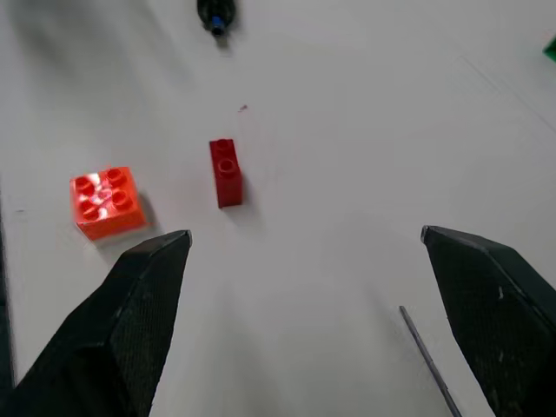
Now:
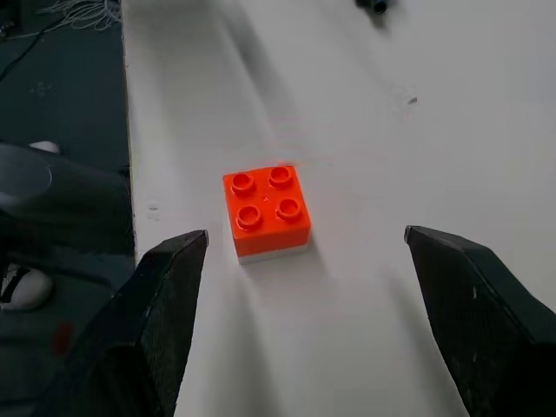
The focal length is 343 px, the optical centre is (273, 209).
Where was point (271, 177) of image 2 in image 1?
[108, 177]
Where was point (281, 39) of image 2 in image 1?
[138, 60]
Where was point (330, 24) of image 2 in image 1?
[182, 46]
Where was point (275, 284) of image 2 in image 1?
hidden
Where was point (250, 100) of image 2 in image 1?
[110, 114]
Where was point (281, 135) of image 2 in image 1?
[136, 142]
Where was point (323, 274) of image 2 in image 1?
hidden
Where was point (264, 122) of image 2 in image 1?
[121, 132]
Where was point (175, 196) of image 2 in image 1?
[40, 200]
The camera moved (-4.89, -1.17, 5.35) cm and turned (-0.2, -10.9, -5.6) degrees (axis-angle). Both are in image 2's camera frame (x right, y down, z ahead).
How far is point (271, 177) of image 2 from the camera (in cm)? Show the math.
In image 1: (108, 177)
Lens distortion: small
Without the rotation = (108, 177) rotated by (0.2, 10.9, 5.6) degrees = (186, 166)
Parallax in x = 186 − 271 = -85 px
Pixels from centre = 186 − 273 = -87 px
Depth = (focal length × move right − pixels from centre × move ahead) ÷ parallax = (343 × (-4.89) − (-87) × 5.35) ÷ (-85) = (-1677.27 − (-465.45)) ÷ (-85) = -1211.82 ÷ (-85) = 14.3 cm
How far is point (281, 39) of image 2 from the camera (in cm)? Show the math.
In image 1: (138, 60)
Lens distortion: small
Without the rotation = (138, 60) rotated by (0.2, 10.9, 5.6) degrees = (223, 57)
Parallax in x = 223 − 281 = -58 px
Pixels from centre = 223 − 273 = -50 px
Depth = (focal length × move right − pixels from centre × move ahead) ÷ parallax = (343 × (-4.89) − (-50) × 5.35) ÷ (-58) = (-1677.27 − (-267.5)) ÷ (-58) = -1409.77 ÷ (-58) = 24.3 cm
